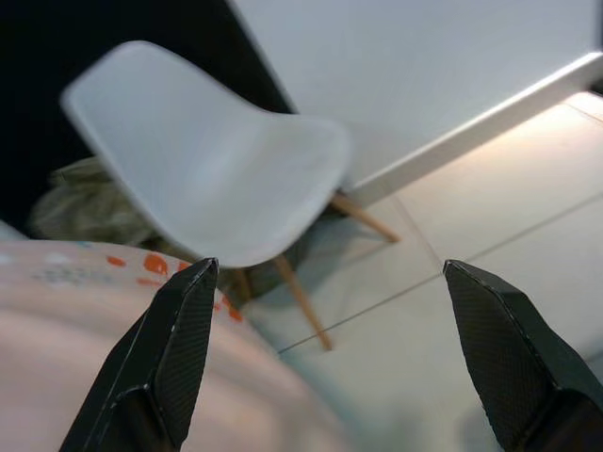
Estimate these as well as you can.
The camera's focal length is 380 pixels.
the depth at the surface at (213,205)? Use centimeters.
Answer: The camera is 87.4 cm from the surface at (213,205).
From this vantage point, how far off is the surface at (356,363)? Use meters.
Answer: It's 0.908 m away.
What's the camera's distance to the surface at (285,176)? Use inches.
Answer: The camera is 33.1 in from the surface at (285,176).
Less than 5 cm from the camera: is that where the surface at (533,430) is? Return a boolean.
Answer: false
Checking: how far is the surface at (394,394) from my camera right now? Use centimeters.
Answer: That's 82.9 cm.
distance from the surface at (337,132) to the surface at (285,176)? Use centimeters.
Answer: Roughly 16.6 cm in a straight line.
